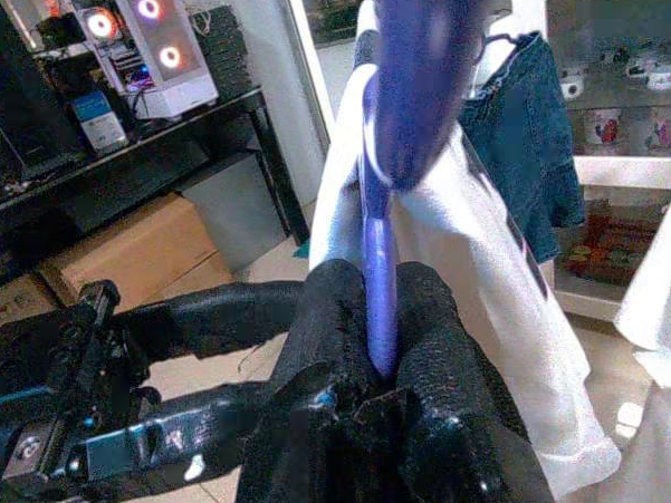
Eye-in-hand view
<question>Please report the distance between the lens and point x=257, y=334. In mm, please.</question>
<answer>~190 mm.</answer>
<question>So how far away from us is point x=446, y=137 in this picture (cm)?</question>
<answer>~7.0 cm.</answer>
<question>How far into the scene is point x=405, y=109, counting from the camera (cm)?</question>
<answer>~6.7 cm.</answer>
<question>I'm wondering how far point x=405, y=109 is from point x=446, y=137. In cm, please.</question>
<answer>~0.9 cm.</answer>
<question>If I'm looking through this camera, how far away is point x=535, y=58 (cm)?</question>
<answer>~54.4 cm.</answer>
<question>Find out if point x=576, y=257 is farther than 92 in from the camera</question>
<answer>No.</answer>
